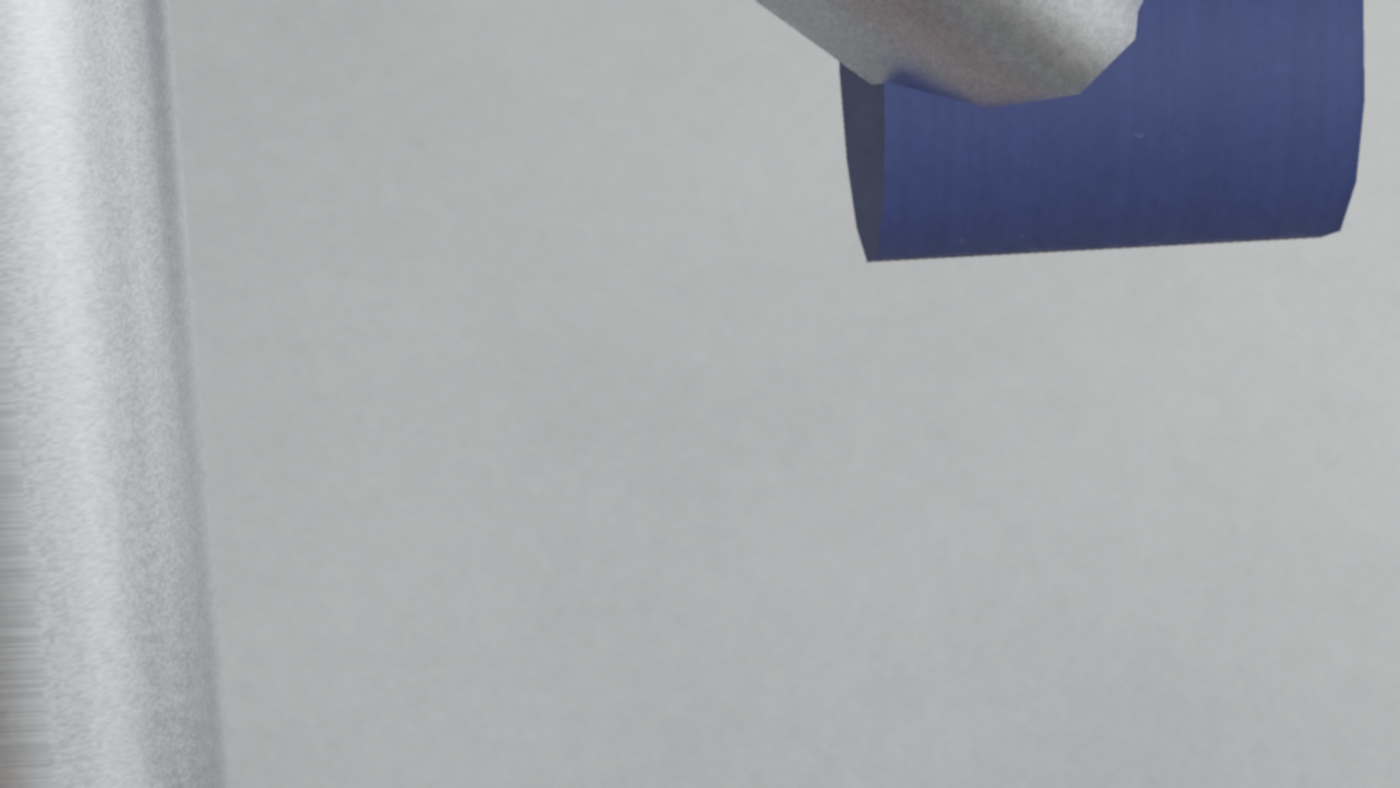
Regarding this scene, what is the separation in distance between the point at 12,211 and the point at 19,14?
0.022 meters

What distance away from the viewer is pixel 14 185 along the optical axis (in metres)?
0.453

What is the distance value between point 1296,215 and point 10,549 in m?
0.200

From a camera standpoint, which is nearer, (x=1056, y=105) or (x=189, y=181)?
(x=1056, y=105)

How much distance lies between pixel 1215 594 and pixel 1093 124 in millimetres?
253

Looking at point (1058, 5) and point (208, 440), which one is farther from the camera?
point (208, 440)

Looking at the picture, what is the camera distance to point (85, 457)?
0.468 metres

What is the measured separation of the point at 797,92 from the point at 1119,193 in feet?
1.054

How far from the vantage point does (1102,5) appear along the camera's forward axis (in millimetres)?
561

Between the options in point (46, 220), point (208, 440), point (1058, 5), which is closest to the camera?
point (46, 220)

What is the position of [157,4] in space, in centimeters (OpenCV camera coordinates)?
(-5.9, -4.2, 46.3)

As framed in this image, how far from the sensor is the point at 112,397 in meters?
0.468

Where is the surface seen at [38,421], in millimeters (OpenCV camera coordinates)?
(-72, 3, 464)

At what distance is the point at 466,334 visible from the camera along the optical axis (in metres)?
0.849

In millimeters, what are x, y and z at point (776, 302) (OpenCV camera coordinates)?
(15, -18, 855)

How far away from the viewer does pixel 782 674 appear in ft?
2.605

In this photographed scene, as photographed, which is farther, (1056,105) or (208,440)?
(208,440)

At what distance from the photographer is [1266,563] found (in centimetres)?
81.3

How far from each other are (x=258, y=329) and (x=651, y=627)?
0.354ft

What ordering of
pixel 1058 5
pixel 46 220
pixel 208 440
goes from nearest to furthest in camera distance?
1. pixel 46 220
2. pixel 1058 5
3. pixel 208 440

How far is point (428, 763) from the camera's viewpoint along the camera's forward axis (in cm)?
78.0

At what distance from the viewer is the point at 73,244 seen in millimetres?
458

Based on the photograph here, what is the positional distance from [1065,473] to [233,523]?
0.160 m
